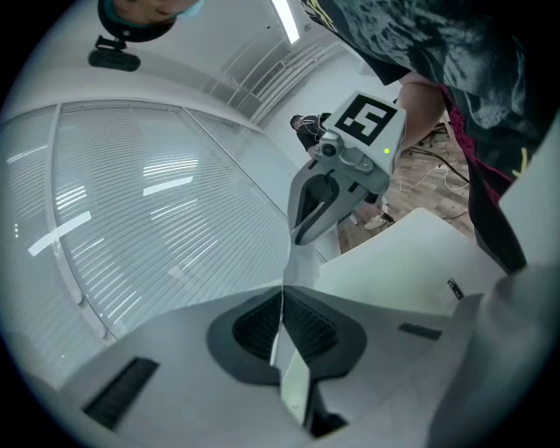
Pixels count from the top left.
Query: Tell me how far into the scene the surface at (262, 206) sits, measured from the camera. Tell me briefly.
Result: 81.3cm.
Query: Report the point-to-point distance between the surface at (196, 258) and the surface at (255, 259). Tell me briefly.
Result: My estimate is 25.5cm.
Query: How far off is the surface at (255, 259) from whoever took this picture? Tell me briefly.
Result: Estimated at 57.4cm.
